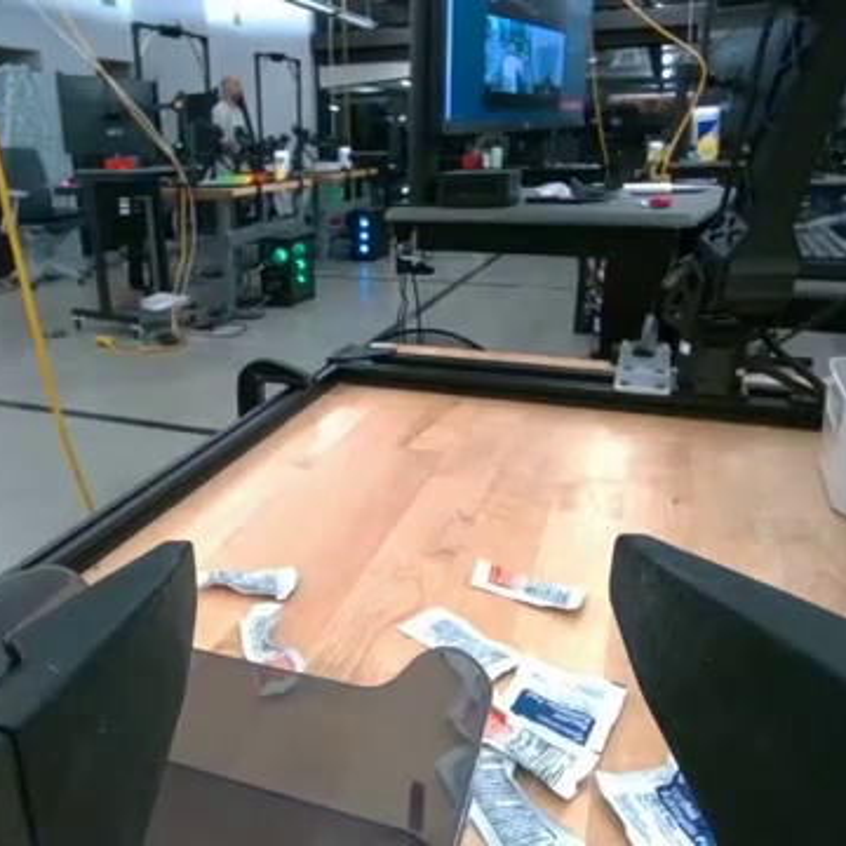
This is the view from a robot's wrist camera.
Relative to the blue label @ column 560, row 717, the gripper is on the left.
With respect to the white packet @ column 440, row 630, the fingertips show up on the left side of the frame.
Gripper direction (vertical, image) to get away from the white packet: up.
